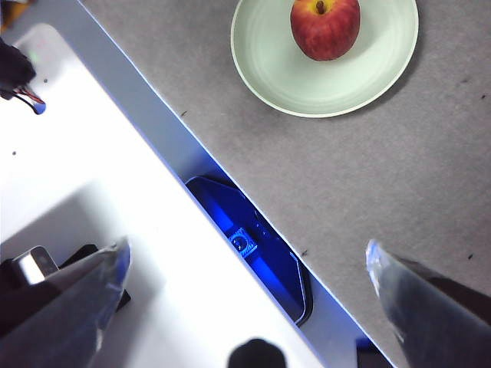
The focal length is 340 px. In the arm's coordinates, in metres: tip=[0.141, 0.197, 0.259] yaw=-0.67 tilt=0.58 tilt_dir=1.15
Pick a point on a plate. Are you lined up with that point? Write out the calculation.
Plate: at (307, 84)
Spot straight below the gripper: (285, 249)
Gap right in the image ~ 0.027 m
Gap up in the image ~ 0.187 m
Image right, in the arm's axes = (cos(yaw), sin(yaw)) = (cos(-0.67), sin(-0.67)) = (0.784, -0.621)
Image up, in the arm's axes = (-sin(yaw), cos(yaw)) = (0.621, 0.784)
Move = gap right * image right + gap up * image up = 0.027 * (0.784, -0.621) + 0.187 * (0.621, 0.784) = (0.137, 0.130) m
Goal = tip + move = (0.141, 0.197) + (0.137, 0.130) = (0.278, 0.327) m
Distance to move = sqrt(0.137**2 + 0.130**2) = 0.189 m
Lined up (within 0.02 m)? 0.189 >= 0.02, so no
